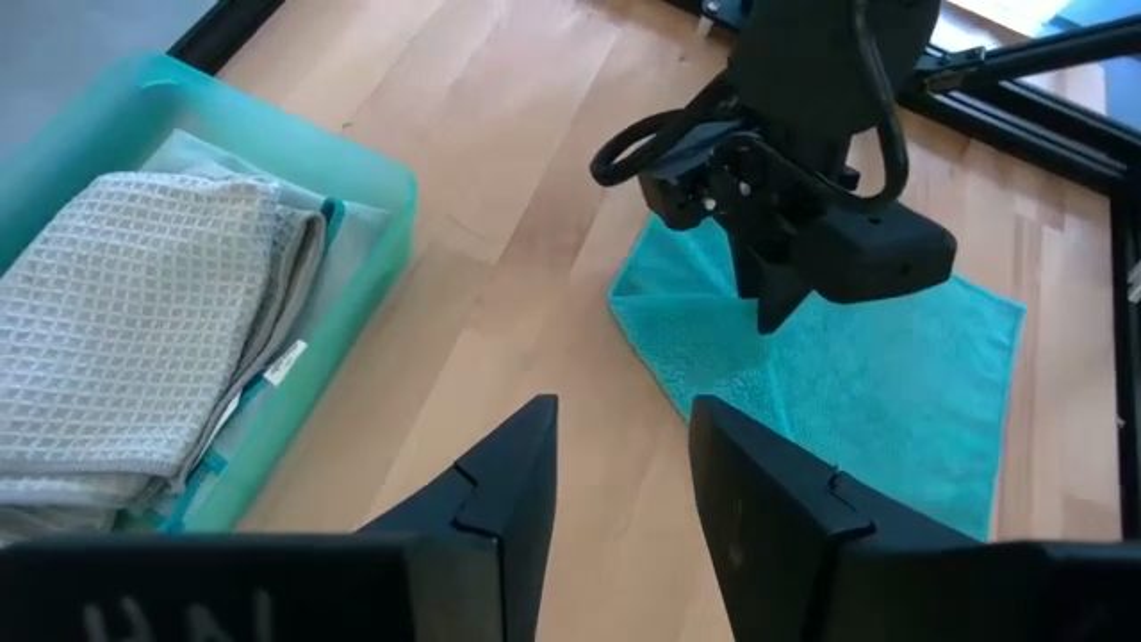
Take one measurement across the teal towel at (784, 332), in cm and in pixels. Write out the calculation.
Physical size ~ 29.4 cm
Edge pixels: (625, 266), (1002, 422)
Size in the image = sqrt((1002 - 625)**2 + (422 - 266)**2) = 408 px
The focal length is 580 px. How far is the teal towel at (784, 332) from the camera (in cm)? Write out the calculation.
Depth = focal length * physical size / size in the image = 580 * 29.4 / 408 = 41.8 cm
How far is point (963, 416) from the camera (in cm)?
40.7
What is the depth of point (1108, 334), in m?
0.462
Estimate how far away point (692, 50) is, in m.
0.499
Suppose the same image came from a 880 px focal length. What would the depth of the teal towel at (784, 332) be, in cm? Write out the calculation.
Depth = focal length * physical size / size in the image = 880 * 29.4 / 408 = 63.4 cm
